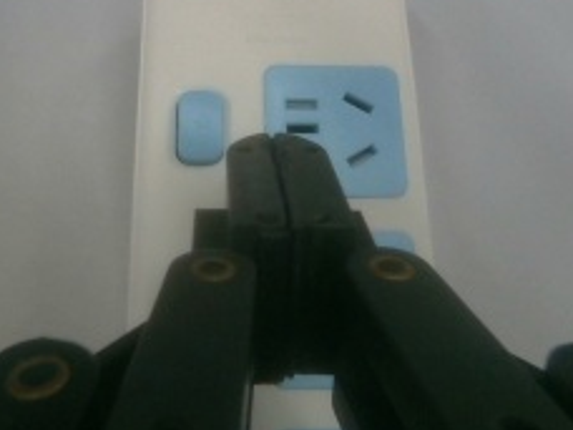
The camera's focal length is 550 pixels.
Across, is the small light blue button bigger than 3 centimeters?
No
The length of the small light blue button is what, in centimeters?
Roughly 1.9 centimeters
